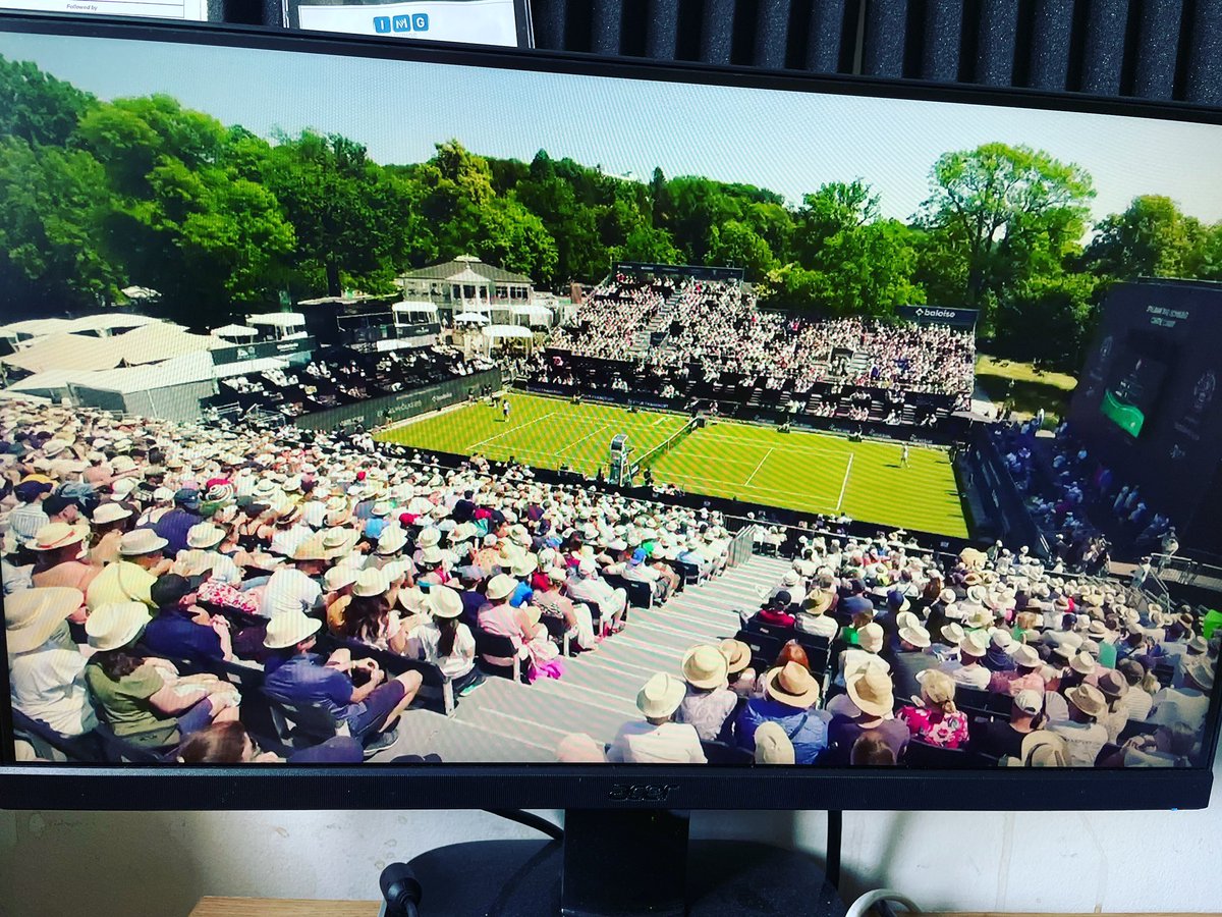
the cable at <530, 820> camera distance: 72.4 centimeters
